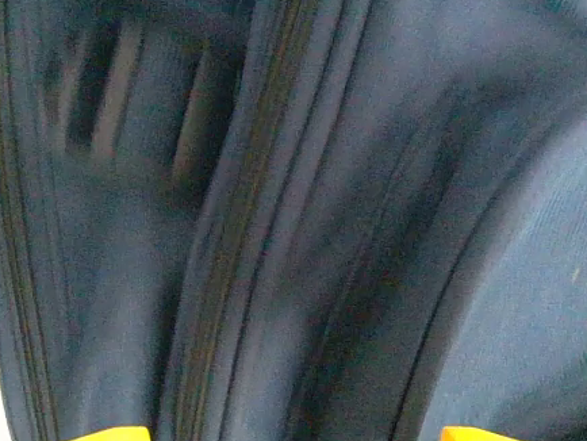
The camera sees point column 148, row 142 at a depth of 13.8 cm.
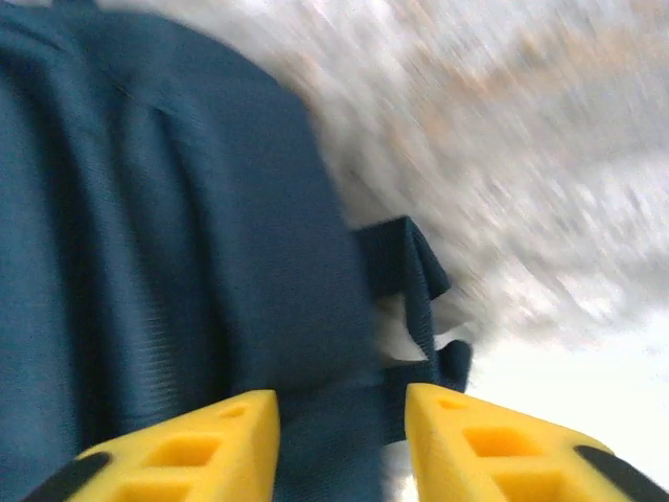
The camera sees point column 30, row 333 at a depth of 8.5 cm.
